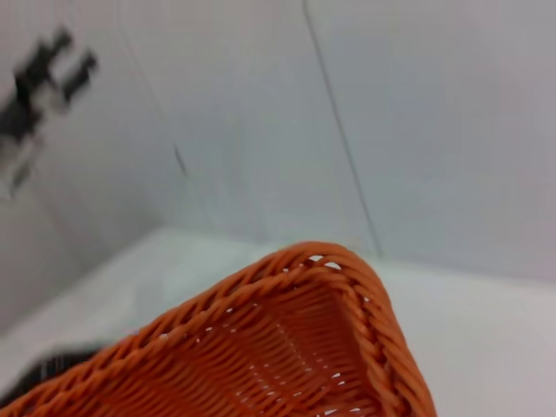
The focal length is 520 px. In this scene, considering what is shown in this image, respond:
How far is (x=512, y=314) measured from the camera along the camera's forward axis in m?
0.424

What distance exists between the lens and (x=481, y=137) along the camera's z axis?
0.405 metres

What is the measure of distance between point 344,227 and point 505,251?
0.190 m

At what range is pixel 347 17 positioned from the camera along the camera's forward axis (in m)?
0.438

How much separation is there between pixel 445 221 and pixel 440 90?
0.126m

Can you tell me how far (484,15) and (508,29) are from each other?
19mm

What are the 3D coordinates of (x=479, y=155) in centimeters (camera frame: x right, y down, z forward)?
(15.3, -4.2, 41.5)

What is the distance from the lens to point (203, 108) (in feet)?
2.235

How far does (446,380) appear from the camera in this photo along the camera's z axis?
15.48 inches

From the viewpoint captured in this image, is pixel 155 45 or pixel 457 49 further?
pixel 155 45

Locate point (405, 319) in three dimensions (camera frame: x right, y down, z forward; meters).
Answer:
(0.110, 0.099, 0.478)

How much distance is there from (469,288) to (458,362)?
9.0cm

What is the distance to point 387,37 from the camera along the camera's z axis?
42.0 cm

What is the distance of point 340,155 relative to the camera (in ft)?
1.762

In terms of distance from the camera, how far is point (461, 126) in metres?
0.413

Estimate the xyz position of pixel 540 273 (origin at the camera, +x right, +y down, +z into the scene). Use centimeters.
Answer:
(20.8, 5.2, 43.1)

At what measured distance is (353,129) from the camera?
0.503m

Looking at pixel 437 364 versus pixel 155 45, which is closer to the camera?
pixel 437 364

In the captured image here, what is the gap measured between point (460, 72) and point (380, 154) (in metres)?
0.123

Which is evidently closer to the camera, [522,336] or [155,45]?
[522,336]

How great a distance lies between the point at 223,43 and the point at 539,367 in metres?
0.437
